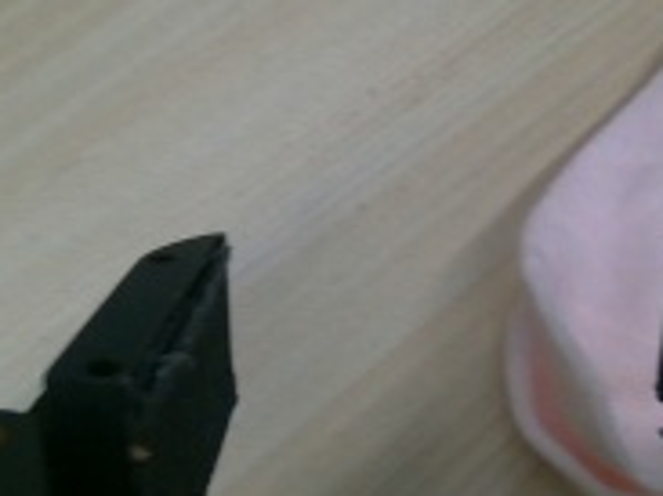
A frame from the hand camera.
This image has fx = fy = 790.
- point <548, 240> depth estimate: 13.7 cm.
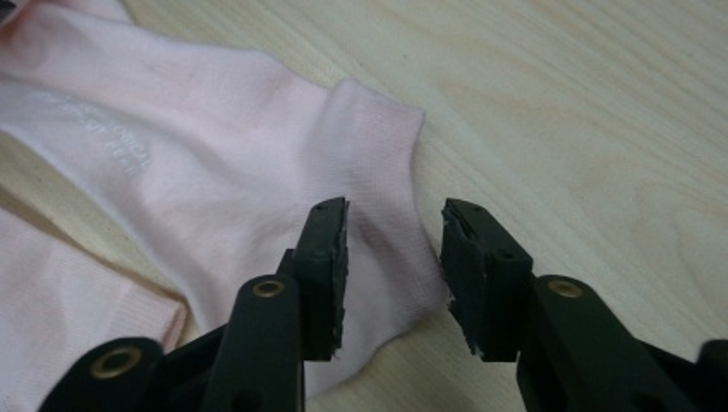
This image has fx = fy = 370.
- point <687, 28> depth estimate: 14.0 cm.
